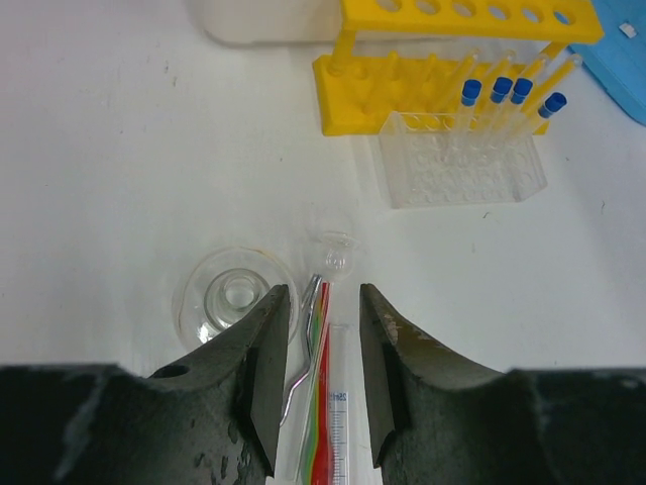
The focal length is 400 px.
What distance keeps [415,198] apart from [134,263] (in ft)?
0.756

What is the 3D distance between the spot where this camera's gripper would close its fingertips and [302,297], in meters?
0.150

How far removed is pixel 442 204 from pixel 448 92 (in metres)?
0.103

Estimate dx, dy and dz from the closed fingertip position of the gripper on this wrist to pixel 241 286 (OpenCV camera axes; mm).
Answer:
(-48, 6, 76)

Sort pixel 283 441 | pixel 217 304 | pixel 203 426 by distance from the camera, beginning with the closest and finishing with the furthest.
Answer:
pixel 203 426 < pixel 217 304 < pixel 283 441

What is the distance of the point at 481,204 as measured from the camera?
1.182 feet

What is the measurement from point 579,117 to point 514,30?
0.572ft

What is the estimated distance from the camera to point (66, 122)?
30.1cm

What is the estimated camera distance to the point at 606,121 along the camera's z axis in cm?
43.3

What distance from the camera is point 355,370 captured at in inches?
11.41

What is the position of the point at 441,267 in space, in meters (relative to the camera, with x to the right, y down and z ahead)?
(0.094, 0.022, 0.331)

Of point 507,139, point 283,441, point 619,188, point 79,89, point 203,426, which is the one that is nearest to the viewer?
point 203,426

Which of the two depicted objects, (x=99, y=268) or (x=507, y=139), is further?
(x=507, y=139)

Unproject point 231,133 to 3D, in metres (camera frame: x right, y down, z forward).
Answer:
(-0.082, -0.090, 0.328)

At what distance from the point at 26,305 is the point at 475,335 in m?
0.327

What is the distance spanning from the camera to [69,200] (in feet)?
0.929

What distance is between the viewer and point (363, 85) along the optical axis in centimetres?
35.6

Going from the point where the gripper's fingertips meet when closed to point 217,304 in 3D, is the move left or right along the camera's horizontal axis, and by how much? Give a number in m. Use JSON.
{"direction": "left", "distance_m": 0.061}

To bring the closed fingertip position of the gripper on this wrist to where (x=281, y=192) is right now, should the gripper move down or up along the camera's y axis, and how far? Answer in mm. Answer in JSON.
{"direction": "up", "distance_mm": 59}

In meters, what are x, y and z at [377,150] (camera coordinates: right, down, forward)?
(0.043, -0.082, 0.354)

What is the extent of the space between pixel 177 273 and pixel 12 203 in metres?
0.124

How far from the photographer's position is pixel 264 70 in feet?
1.166

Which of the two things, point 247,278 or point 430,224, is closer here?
point 247,278

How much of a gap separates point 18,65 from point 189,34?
135 mm

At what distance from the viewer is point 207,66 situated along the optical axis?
1.128ft

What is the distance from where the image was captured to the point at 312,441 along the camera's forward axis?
0.266 metres

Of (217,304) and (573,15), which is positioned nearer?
(217,304)
